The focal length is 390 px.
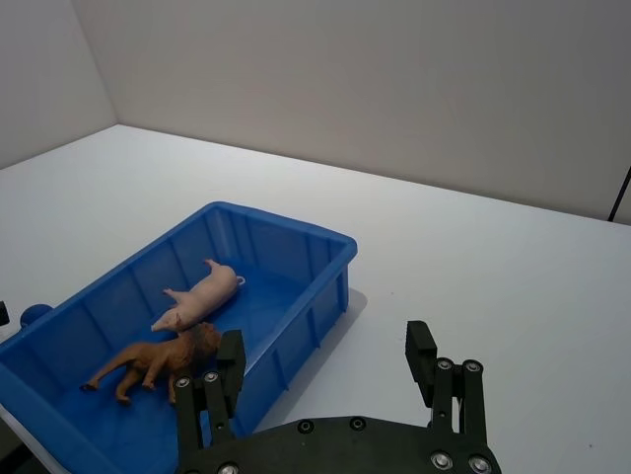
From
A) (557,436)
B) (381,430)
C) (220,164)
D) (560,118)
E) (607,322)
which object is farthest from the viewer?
(220,164)

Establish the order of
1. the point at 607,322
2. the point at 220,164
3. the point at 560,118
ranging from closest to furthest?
the point at 607,322, the point at 560,118, the point at 220,164

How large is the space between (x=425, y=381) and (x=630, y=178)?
1.302 feet

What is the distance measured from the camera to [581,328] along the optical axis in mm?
321

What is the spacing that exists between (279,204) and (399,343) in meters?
0.272

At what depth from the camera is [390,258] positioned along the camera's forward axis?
1.381 ft

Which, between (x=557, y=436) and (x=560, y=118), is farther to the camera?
(x=560, y=118)

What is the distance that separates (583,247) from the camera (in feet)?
1.310

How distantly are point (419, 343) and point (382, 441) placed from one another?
0.062 metres

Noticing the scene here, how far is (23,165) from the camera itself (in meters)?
0.743

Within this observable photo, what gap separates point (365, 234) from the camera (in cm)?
46.1

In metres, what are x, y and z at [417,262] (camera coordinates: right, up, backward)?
(0.110, -0.026, -0.412)

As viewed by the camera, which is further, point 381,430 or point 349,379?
point 349,379

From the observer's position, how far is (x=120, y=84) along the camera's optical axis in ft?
2.731

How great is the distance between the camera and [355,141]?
0.572 meters

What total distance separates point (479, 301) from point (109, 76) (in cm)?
86.9

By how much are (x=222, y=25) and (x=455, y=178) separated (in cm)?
41.7

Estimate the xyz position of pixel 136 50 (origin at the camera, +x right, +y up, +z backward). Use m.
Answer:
(-0.340, 0.358, -0.738)

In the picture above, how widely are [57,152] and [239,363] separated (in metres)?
0.819

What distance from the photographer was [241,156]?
672 mm

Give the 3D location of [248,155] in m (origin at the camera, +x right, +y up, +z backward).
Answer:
(-0.113, 0.142, -0.674)

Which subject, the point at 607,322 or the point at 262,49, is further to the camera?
the point at 262,49

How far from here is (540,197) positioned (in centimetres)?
46.2
